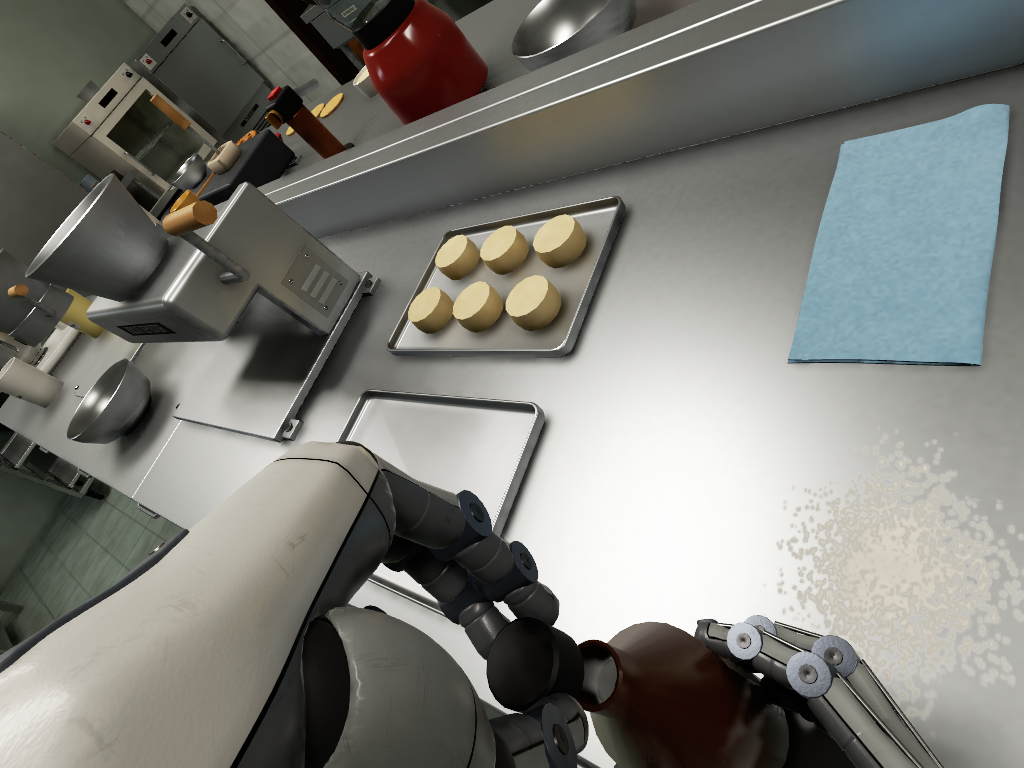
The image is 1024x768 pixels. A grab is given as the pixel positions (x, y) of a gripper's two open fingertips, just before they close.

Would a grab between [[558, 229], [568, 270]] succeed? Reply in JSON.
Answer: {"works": true}

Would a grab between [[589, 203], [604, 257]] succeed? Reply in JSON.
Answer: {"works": false, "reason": "slips"}

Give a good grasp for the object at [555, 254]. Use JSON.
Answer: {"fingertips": [[537, 270], [593, 224]]}

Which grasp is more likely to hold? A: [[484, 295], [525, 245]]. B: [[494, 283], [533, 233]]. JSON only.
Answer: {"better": "B", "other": "finger_hits_object"}

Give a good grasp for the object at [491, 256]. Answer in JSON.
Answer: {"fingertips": [[487, 279], [535, 235]]}

